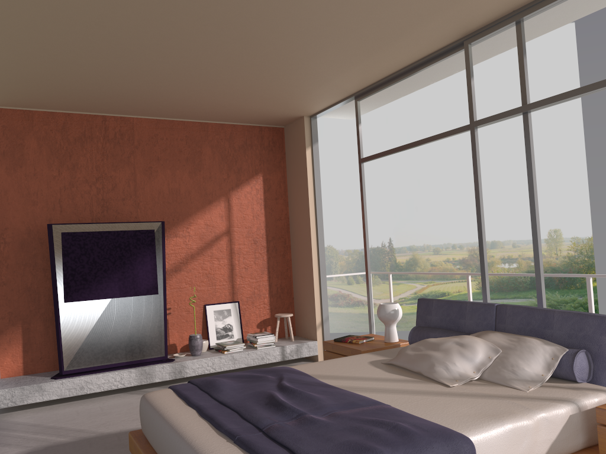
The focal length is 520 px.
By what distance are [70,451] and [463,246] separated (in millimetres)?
20574

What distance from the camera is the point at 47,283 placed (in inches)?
226

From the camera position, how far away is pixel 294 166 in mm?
7046

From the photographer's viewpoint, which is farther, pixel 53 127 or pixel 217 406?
pixel 53 127

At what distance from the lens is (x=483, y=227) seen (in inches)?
172

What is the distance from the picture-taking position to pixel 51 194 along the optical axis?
5826mm

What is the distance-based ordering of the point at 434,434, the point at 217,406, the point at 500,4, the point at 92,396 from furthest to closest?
the point at 92,396 > the point at 500,4 > the point at 217,406 > the point at 434,434

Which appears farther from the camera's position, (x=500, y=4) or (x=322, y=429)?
(x=500, y=4)

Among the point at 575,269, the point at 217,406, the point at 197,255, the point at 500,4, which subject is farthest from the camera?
the point at 575,269

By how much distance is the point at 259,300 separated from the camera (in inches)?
273

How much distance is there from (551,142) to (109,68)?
21318 mm

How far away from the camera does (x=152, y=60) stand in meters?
4.59

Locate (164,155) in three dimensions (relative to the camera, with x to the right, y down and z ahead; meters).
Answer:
(-1.70, -0.88, 6.46)

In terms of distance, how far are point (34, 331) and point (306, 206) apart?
11.3ft

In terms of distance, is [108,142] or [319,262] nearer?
[108,142]

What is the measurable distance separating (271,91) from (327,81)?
2.13 feet

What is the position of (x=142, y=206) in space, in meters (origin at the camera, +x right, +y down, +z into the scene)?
(-1.92, -0.24, 6.29)

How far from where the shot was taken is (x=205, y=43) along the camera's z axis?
4289mm

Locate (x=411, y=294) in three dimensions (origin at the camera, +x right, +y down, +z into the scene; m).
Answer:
(4.75, 2.97, 22.97)

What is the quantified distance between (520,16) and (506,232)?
1970 centimetres

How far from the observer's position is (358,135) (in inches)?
234

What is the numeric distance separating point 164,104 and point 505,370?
4523mm

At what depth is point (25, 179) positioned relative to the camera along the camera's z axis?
5.71 meters
